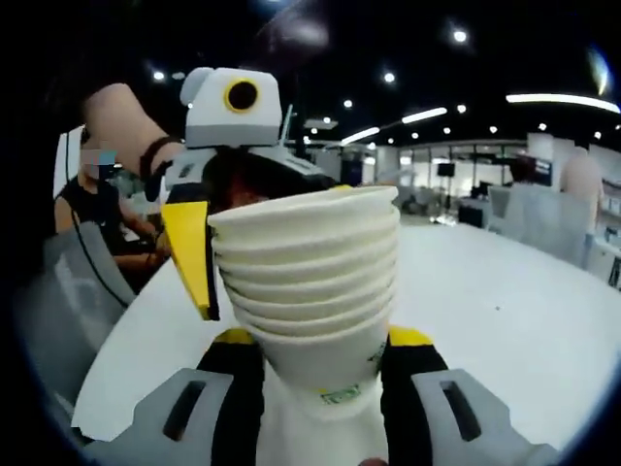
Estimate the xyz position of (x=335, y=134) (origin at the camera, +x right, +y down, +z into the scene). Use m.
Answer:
(0.431, -3.097, 5.719)

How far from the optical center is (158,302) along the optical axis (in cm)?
24.9

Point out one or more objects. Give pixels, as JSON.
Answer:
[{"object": "seated person", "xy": [97, 209]}, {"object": "white table", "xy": [505, 320]}]

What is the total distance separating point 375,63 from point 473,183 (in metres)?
3.955

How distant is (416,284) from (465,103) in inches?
183.78

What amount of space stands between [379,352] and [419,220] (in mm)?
5143

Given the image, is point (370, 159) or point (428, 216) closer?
point (428, 216)

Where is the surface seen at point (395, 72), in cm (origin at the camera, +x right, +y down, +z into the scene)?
(126.5, -279.4, 250.6)

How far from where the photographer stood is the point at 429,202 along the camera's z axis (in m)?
4.924

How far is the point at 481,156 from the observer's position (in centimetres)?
396.1

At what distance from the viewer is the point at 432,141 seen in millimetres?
4819

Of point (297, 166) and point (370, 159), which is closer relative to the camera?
point (297, 166)

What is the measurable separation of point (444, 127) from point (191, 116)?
633.3cm

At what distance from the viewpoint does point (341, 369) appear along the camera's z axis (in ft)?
0.222

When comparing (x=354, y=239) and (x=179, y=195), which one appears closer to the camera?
(x=354, y=239)

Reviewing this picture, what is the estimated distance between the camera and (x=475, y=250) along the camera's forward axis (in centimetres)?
49.2

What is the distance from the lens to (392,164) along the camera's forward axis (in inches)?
218.08

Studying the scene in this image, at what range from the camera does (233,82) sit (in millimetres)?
104
